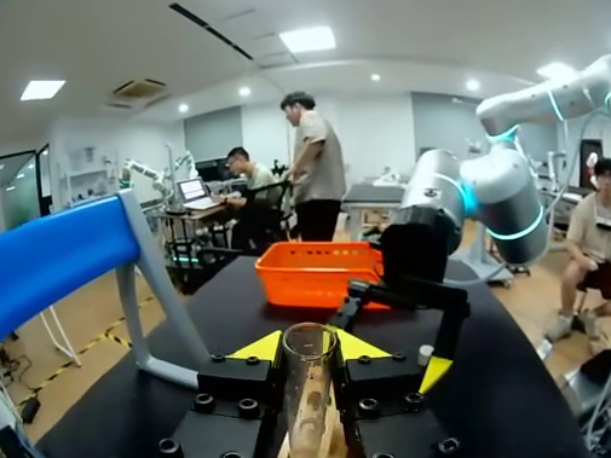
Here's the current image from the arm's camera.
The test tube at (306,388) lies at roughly 0.11 m from the camera.
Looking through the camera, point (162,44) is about 1.96 m away.
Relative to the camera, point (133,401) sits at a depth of 0.24 m.
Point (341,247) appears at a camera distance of 0.58 m.
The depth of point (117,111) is 3.46 m.
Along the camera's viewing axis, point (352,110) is 4.72 m out.
